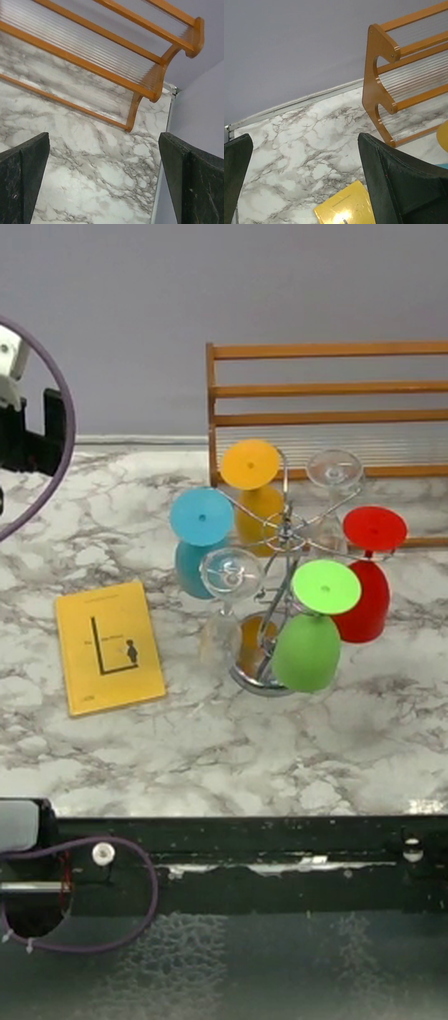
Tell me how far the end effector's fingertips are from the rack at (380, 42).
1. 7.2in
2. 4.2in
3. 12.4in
3
